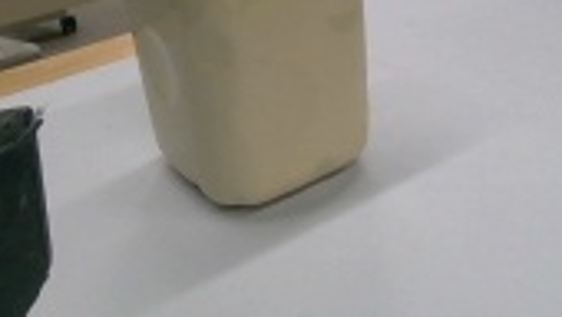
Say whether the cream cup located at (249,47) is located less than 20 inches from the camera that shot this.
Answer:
yes
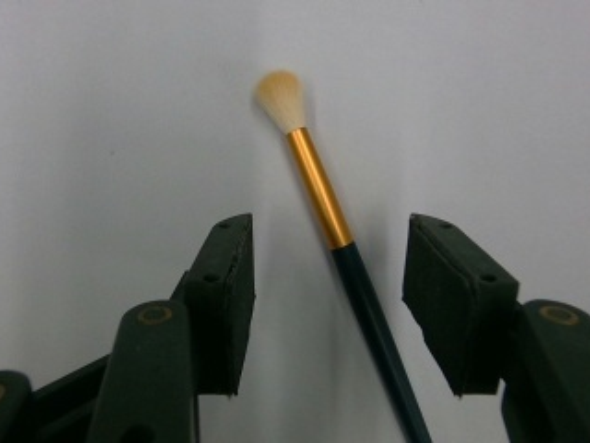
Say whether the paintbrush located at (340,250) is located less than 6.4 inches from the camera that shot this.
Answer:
yes
